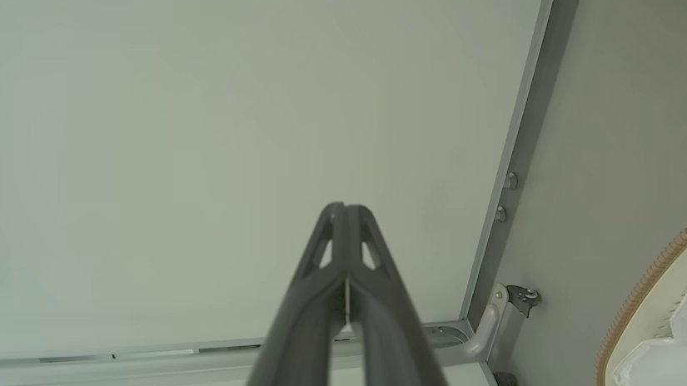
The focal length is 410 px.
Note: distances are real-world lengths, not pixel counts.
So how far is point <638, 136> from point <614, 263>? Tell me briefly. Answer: ~195 mm
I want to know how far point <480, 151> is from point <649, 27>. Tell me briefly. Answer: 320 mm or so.
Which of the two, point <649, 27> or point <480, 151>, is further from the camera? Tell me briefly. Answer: Point <480, 151>, by depth.
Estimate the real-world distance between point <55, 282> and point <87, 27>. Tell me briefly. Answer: It comes to 541 mm.
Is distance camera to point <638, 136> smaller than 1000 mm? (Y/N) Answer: Y
